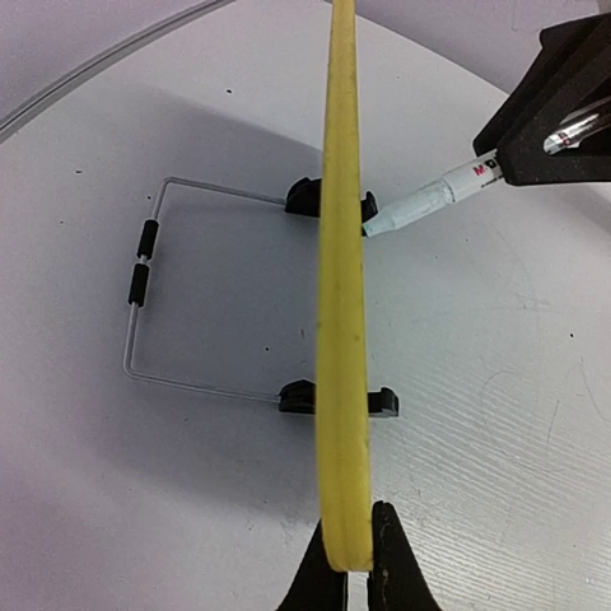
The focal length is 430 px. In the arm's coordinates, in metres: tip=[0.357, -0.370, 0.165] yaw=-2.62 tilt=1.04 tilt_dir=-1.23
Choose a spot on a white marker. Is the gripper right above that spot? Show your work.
White marker: pixel (477, 175)
Spot straight below the gripper: (282, 531)
Error right in the image ~ 0.029 m
Error up in the image ~ 0.097 m
Image right, in the arm's axes = (cos(yaw), sin(yaw)) = (cos(-2.62), sin(-2.62)) = (-0.867, -0.498)
Image up, in the arm's axes = (-sin(yaw), cos(yaw)) = (0.498, -0.867)
Move = error right * image right + error up * image up = 0.029 * (-0.867, -0.498) + 0.097 * (0.498, -0.867) = (0.023, -0.099) m
Target = tip + move = (0.357, -0.370) + (0.023, -0.099) = (0.380, -0.469) m
Length of the move = sqrt(0.023**2 + (-0.099)**2) = 0.102 m
Lined up (within 0.02 m)? 0.102 >= 0.02, so no
